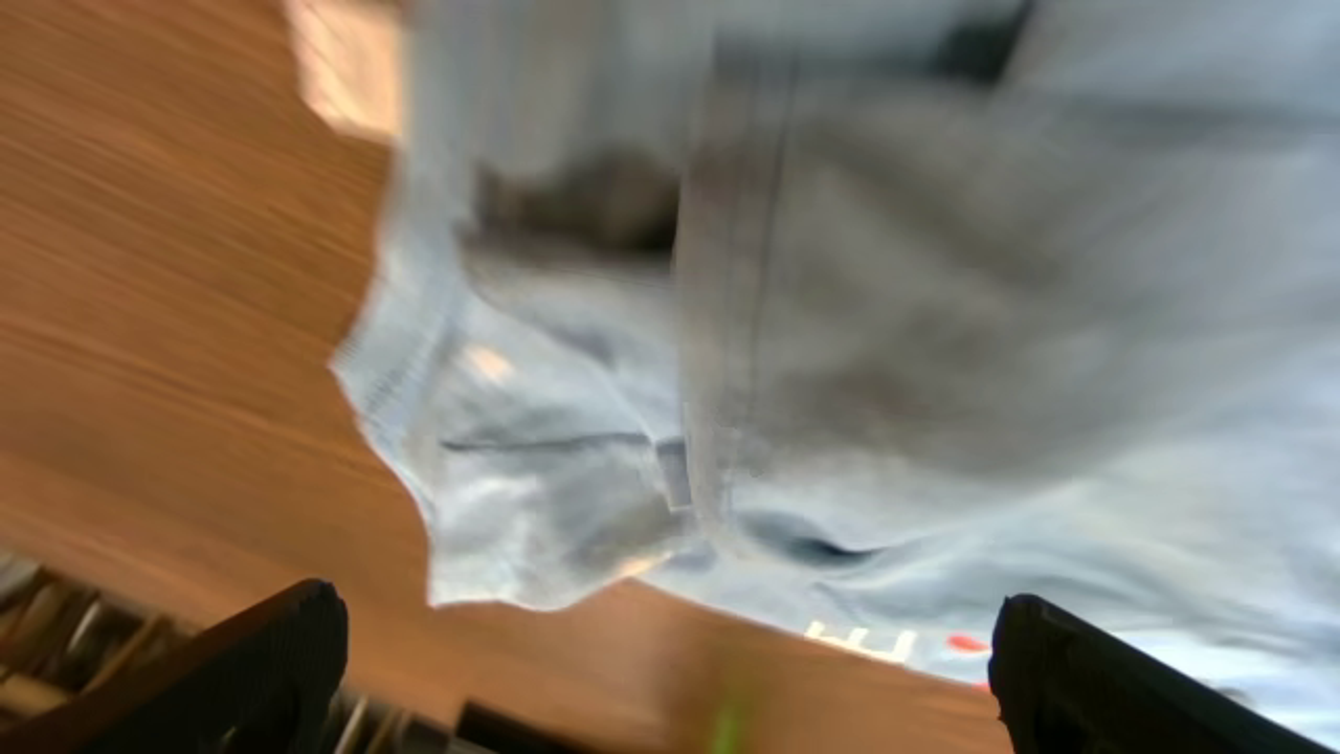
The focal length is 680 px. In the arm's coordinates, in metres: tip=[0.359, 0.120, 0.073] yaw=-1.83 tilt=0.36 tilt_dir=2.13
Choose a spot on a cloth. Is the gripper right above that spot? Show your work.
Cloth: at (955, 390)
Going straight down, the gripper lands at: (758, 302)
Offset right in the image ≈ 0.046 m
Offset up in the image ≈ -0.013 m
Image right, in the arm's axes = (cos(yaw), sin(yaw)) = (cos(-1.83), sin(-1.83)) = (-0.256, -0.967)
Image up, in the arm's axes = (-sin(yaw), cos(yaw)) = (0.967, -0.256)
Move = offset right × image right + offset up × image up = 0.046 × (-0.256, -0.967) + (-0.013) × (0.967, -0.256) = (-0.024, -0.041) m
Goal = tip + move = (0.359, 0.120) + (-0.024, -0.041) = (0.335, 0.079) m
Distance to move = √((-0.024)² + (-0.041)²) = 0.048 m
Lined up (within 0.02 m)? 0.048 ≥ 0.02, so no
